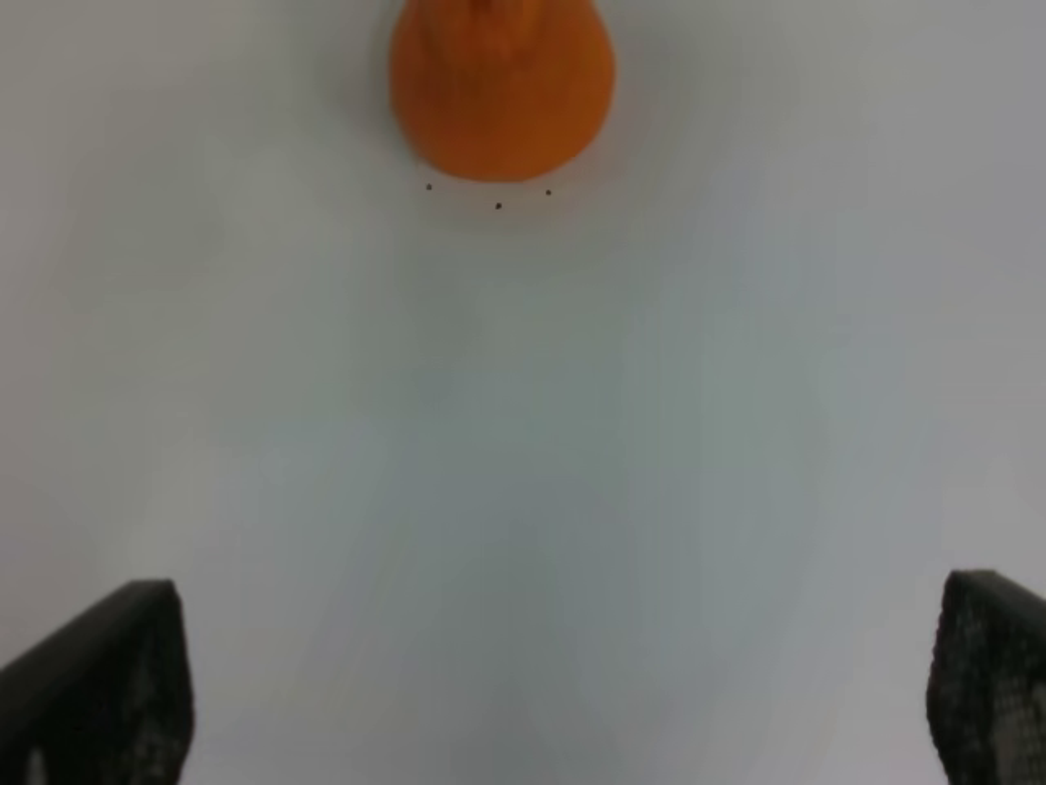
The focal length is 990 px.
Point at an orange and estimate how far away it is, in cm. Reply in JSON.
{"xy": [499, 82], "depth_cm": 35.0}
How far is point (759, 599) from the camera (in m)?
0.356
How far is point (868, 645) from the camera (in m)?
0.351
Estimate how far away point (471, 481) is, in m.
0.371
